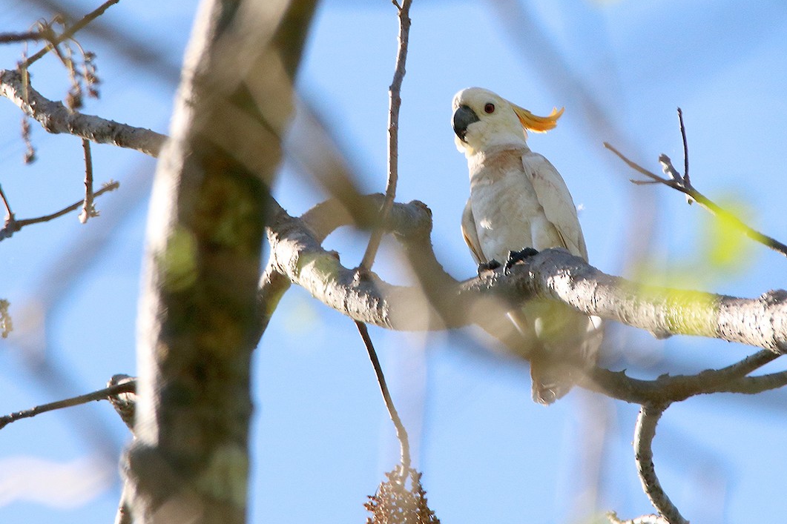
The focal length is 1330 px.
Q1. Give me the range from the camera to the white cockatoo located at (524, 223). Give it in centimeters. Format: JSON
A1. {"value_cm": 134}

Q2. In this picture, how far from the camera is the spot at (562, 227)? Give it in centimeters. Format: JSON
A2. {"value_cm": 133}

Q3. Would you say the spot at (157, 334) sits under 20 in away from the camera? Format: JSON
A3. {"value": false}

